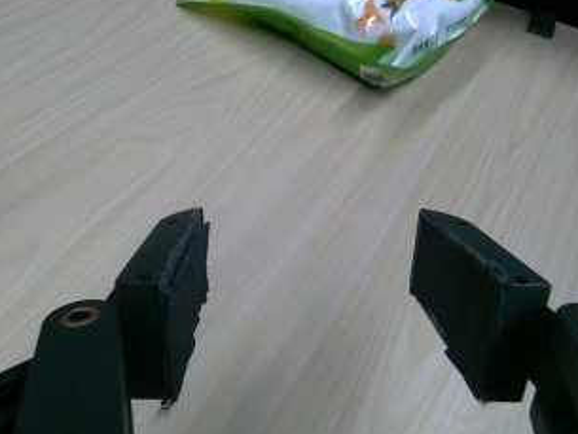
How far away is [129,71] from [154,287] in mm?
241

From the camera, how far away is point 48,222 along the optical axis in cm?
19.4

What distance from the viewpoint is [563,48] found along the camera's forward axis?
339 millimetres

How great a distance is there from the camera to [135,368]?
0.238ft

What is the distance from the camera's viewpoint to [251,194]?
8.55 inches

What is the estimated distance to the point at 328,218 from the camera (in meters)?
0.212

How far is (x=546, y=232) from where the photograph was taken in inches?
8.72

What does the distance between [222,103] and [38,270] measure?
5.59 inches

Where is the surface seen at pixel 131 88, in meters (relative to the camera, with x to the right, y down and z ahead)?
(-0.100, -0.082, 0.258)

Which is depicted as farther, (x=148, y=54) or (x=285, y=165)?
(x=148, y=54)

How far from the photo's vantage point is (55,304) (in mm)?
171

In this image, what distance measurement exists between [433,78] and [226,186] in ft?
0.578

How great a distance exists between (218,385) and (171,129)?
14.8cm

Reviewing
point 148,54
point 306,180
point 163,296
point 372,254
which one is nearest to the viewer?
point 163,296

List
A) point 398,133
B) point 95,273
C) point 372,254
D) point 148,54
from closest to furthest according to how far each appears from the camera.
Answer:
point 95,273, point 372,254, point 398,133, point 148,54

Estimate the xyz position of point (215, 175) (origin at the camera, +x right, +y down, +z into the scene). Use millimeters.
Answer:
(-40, -23, 222)

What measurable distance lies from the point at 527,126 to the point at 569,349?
0.252 m

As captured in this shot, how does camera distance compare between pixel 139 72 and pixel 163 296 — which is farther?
pixel 139 72

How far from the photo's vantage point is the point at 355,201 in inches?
8.68

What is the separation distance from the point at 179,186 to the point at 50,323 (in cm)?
15.5

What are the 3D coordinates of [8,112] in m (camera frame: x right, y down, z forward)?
(-0.166, -0.062, 0.235)

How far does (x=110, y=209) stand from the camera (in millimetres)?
202
